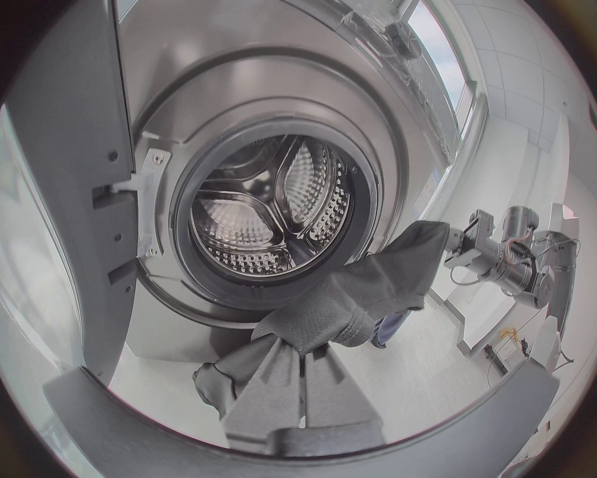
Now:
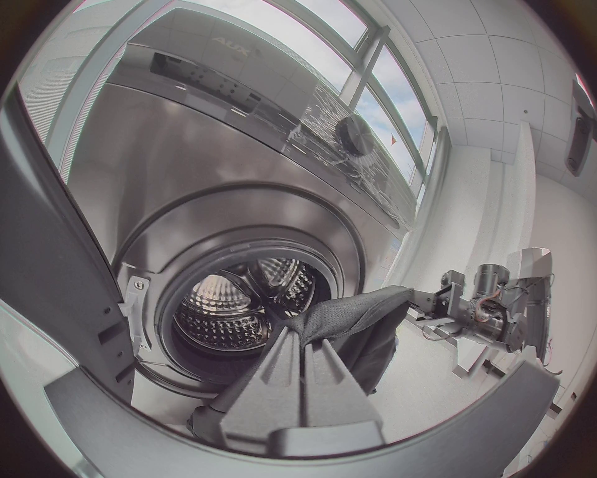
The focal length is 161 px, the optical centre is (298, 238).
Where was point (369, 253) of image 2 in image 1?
[412, 171]
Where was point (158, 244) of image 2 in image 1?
[189, 106]
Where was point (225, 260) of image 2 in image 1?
[264, 128]
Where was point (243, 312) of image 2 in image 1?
[265, 248]
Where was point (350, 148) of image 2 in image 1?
[400, 49]
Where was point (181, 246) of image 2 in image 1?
[215, 108]
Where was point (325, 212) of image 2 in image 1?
[372, 105]
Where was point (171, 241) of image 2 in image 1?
[204, 102]
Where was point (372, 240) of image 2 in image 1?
[416, 157]
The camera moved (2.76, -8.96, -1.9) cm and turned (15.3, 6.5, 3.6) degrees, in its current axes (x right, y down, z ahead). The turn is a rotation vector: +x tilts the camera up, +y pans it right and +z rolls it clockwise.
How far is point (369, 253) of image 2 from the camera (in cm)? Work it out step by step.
Match in image 1: (412, 171)
Lens distortion: too large to triangulate
Estimated depth: about 30.4 cm
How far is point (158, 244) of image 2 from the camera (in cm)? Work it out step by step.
Match in image 1: (189, 106)
Lens distortion: too large to triangulate
Estimated depth: about 13.5 cm
